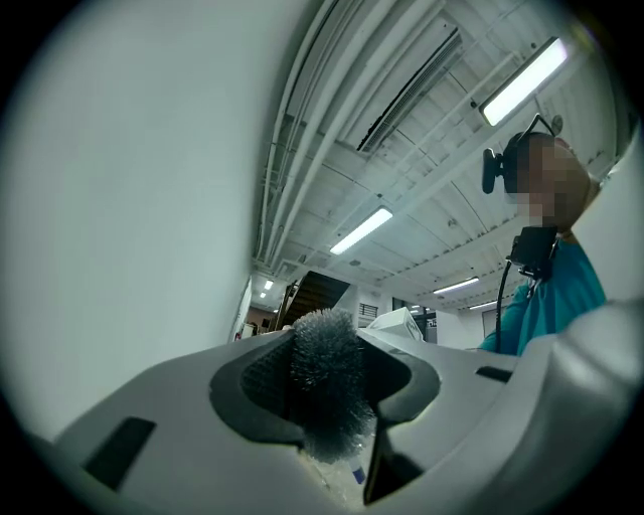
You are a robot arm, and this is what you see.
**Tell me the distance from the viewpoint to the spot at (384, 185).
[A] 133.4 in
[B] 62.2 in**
[B] 62.2 in

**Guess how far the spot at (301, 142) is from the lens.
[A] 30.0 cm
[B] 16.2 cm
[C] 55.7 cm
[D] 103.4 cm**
[D] 103.4 cm

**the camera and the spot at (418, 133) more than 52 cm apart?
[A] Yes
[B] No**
[A] Yes

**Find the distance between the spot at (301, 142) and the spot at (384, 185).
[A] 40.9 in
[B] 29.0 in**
[A] 40.9 in

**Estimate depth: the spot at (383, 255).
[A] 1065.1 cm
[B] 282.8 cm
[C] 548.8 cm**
[B] 282.8 cm

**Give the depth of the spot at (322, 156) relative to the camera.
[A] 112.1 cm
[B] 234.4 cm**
[A] 112.1 cm

